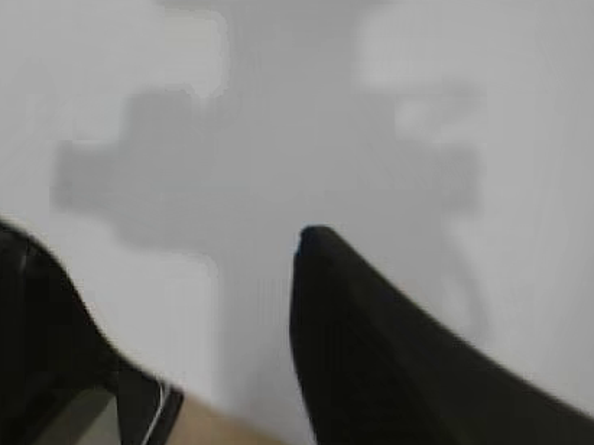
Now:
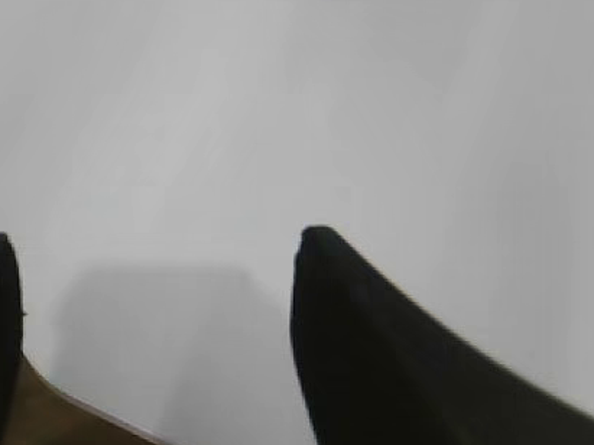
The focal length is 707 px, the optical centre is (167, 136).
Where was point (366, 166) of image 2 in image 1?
[500, 123]
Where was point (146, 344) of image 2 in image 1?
[222, 329]
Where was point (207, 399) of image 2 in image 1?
[285, 391]
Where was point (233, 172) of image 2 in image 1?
[331, 127]
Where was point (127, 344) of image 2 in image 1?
[202, 328]
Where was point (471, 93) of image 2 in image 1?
out of view
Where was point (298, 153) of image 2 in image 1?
[415, 103]
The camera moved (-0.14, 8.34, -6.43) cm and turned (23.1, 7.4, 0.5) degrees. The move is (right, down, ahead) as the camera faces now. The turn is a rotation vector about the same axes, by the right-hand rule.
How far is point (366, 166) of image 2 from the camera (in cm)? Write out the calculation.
Match in image 1: (500, 123)
Lens distortion: small
With the camera's turn undone = (500, 123) rotated by (-23.1, -7.4, -0.5) degrees = (415, 413)
Shift in y = 413 - 166 = 247 px
Pixels from centre = 413 - 136 = 277 px
Depth = (focal length × move down - pixels from centre × move ahead) / shift = (707 × 8.34 - 277 × (-6.43)) / 247 = (5896.38 - (-1781.11)) / 247 = 7677.49 / 247 = 31.1 cm
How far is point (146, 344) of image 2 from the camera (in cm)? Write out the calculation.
Match in image 1: (222, 329)
Lens distortion: small
With the camera's turn undone = (222, 329) rotated by (-23.1, -7.4, -0.5) degrees = (135, 695)
Shift in y = 695 - 344 = 351 px
Pixels from centre = 695 - 136 = 559 px
Depth = (focal length × move down - pixels from centre × move ahead) / shift = (707 × 8.34 - 559 × (-6.43)) / 351 = (5896.38 - (-3594.37)) / 351 = 9490.75 / 351 = 27.0 cm
